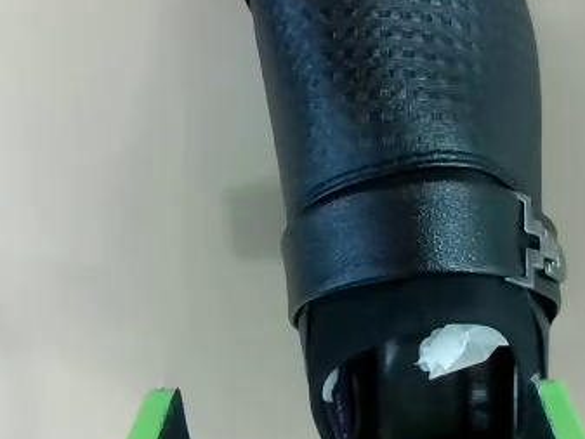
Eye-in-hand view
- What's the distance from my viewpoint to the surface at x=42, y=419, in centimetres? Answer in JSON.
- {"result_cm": 30.5}
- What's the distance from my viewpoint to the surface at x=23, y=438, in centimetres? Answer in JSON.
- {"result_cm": 31.4}
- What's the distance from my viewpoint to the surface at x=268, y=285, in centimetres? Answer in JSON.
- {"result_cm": 25.1}
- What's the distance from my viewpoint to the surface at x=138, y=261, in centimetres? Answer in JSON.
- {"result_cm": 25.8}
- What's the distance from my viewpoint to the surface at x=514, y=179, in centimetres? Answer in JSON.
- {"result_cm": 15.1}
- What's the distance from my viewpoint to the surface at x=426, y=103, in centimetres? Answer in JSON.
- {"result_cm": 14.9}
